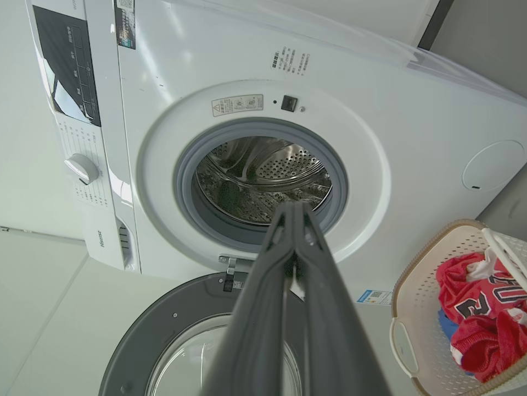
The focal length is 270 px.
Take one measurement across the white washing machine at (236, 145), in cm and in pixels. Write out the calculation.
Physical size: about 81.4 cm
Edge pixels: (58, 132), (521, 166)
Apparent size = sqrt((521 - 58)^2 + (166 - 132)^2) = 464 px
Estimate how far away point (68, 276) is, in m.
1.238
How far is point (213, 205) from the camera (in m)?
0.625
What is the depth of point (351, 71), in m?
0.371
